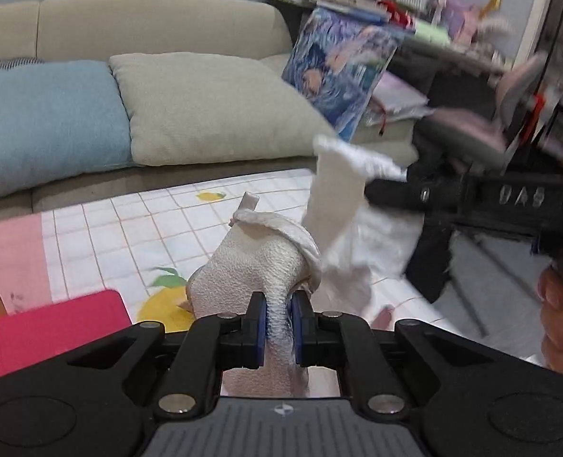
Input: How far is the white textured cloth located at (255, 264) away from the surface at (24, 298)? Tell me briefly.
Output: About 35.4 cm.
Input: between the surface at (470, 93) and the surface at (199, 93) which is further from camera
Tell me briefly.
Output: The surface at (470, 93) is further away.
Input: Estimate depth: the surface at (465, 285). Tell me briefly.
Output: 116.7 cm.
